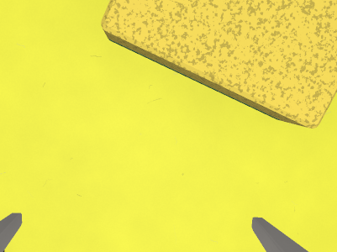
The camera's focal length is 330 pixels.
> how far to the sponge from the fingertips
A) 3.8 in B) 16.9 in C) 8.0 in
A)
